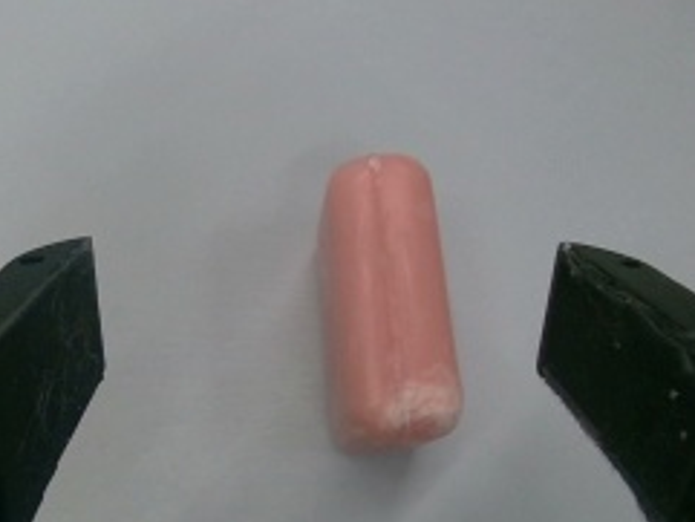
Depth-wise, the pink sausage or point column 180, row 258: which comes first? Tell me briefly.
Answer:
The pink sausage, I think.
